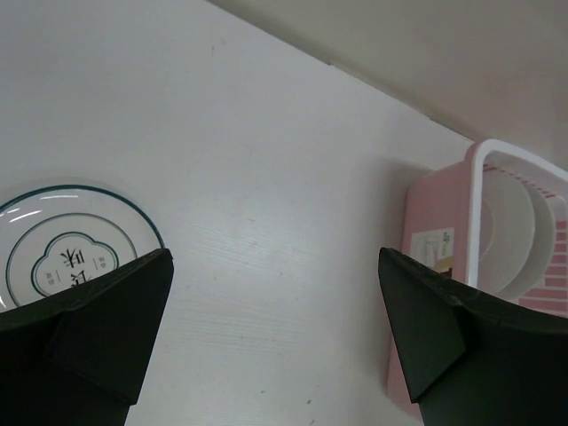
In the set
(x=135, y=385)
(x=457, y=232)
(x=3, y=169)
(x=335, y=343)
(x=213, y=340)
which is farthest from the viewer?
(x=335, y=343)

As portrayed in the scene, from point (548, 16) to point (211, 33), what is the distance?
16.12 inches

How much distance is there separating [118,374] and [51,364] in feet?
0.105

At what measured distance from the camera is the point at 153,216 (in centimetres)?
39.9

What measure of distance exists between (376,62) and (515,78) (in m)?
0.203

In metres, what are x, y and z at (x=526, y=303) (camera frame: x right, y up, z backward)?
(0.427, -0.151, -0.611)

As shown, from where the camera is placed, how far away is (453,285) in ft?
0.322

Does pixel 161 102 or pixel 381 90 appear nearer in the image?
pixel 161 102

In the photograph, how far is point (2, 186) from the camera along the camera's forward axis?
33.8cm

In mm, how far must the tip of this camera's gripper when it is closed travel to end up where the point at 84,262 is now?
295

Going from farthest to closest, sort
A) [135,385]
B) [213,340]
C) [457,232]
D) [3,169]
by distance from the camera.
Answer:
[457,232]
[213,340]
[3,169]
[135,385]

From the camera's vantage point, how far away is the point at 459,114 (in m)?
0.622

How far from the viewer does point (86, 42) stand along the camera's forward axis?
389 millimetres

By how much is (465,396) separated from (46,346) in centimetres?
9.3

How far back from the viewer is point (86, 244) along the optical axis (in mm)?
362

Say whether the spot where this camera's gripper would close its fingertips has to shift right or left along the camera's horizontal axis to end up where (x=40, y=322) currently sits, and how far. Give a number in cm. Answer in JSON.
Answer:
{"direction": "left", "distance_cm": 4.6}

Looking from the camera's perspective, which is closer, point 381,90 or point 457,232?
point 457,232

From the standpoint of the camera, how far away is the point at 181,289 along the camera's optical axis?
40.3 cm

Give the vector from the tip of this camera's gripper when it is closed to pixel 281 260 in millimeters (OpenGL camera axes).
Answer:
(0, -40, -315)

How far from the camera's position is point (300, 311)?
46.8 cm

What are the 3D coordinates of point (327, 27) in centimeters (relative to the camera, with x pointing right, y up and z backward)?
(5.7, 26.6, -48.3)

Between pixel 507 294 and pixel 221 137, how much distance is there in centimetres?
41.7

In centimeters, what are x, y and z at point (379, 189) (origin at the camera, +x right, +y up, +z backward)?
(14.9, 4.6, -55.7)

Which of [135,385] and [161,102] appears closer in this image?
[135,385]

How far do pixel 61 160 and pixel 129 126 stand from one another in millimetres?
80

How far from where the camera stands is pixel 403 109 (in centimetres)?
60.5

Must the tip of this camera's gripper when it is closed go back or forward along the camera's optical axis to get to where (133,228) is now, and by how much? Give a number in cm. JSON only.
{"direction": "forward", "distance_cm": 23.5}
